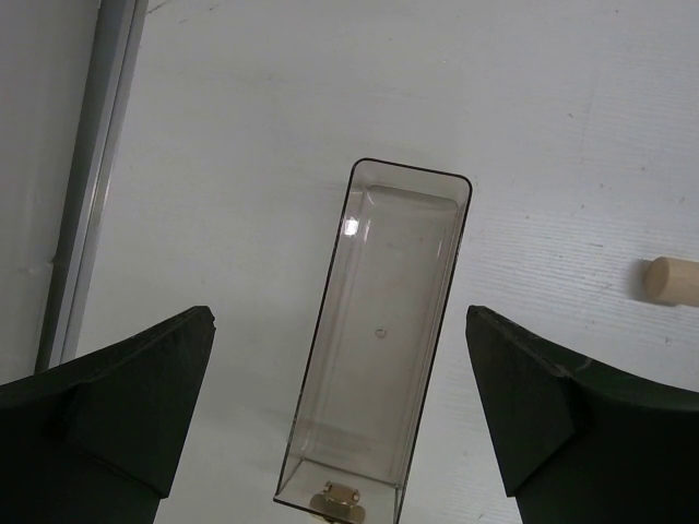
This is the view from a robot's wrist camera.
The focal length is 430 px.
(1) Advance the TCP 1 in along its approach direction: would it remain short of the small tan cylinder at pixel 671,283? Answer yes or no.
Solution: Yes
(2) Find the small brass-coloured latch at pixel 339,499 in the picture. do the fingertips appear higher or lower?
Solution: The fingertips are higher in the picture.
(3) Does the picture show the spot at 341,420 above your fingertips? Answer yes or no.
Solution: No.
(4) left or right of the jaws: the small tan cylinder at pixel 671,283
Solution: Right for the small tan cylinder at pixel 671,283.
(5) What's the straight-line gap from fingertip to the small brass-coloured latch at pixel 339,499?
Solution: About 7.7 in from the small brass-coloured latch at pixel 339,499.
